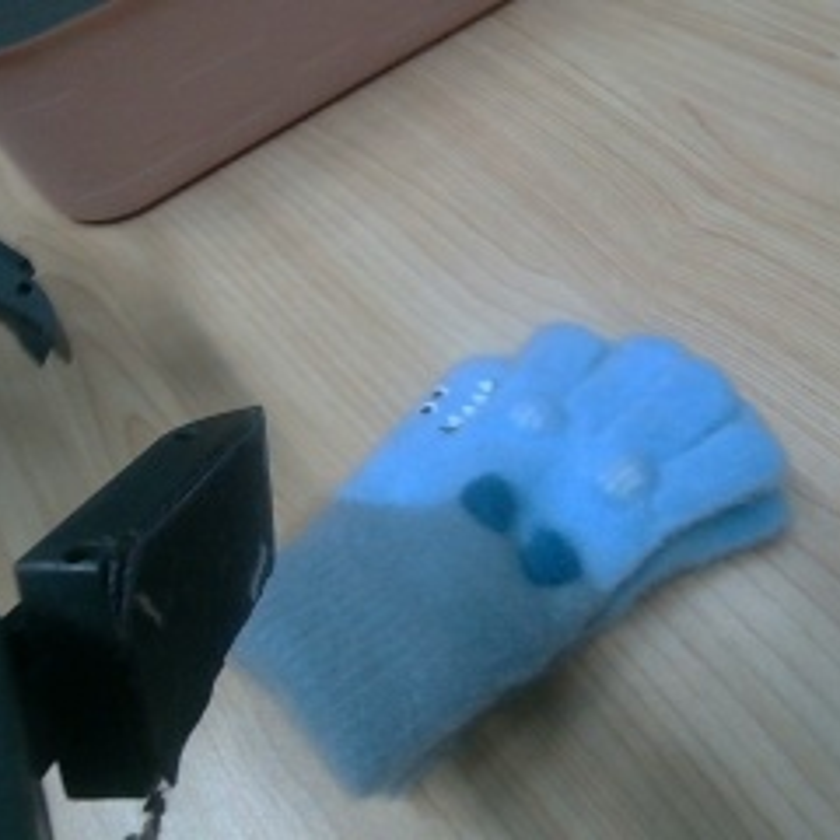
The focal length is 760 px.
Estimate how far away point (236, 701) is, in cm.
18.2
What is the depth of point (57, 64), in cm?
24.1
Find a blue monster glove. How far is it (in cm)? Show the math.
Pixel: (575, 477)
Edges: (270, 686), (721, 378)
Span in the image = sqrt((721 - 270)^2 + (686 - 378)^2) = 546 px
Actual span ≈ 12.8 cm
Depth = focal length * actual span / span in the image = 760 * 12.8 / 546 = 17.8 cm
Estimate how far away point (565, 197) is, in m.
0.266
